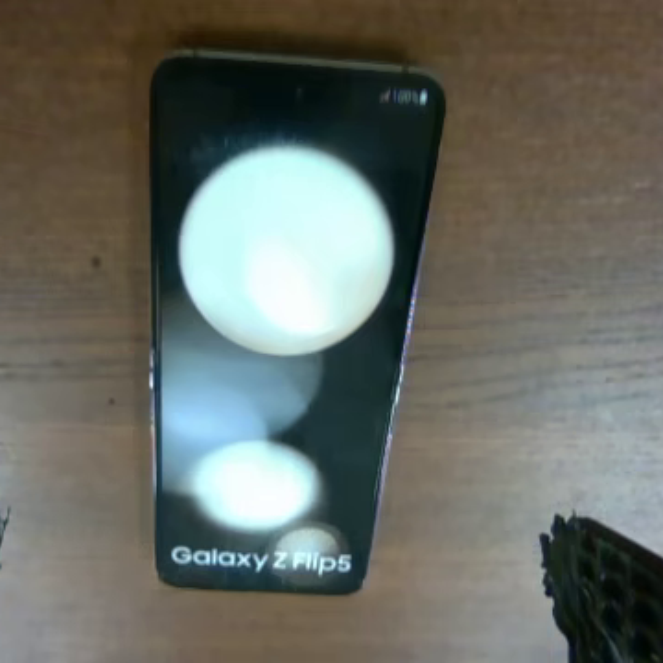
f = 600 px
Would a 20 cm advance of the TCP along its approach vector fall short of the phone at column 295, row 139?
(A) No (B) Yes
A
